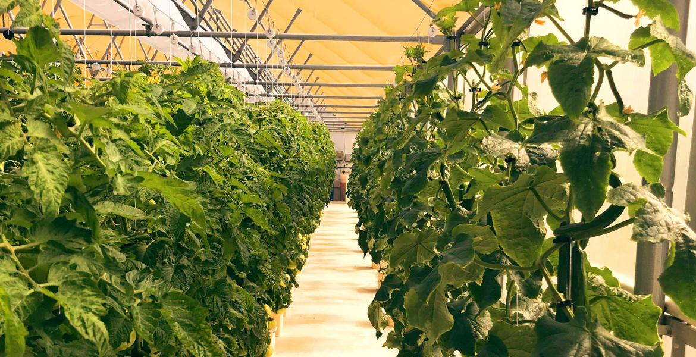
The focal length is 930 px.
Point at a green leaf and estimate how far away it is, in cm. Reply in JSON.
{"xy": [583, 50], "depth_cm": 141.8}
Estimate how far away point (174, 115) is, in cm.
237.1
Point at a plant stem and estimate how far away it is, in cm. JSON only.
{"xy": [513, 87], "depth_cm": 162.9}
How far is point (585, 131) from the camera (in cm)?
140.5
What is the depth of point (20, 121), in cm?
147.8
